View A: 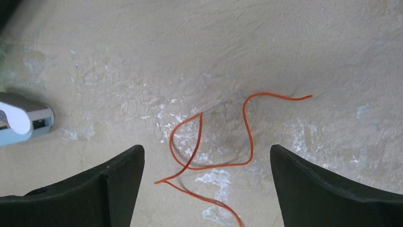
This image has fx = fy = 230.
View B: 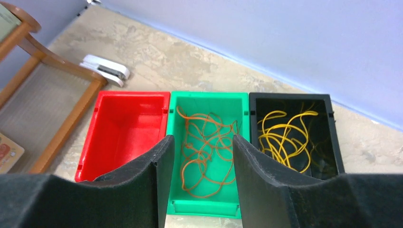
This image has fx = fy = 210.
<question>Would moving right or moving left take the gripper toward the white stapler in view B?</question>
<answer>left</answer>
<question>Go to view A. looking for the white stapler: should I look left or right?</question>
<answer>left</answer>
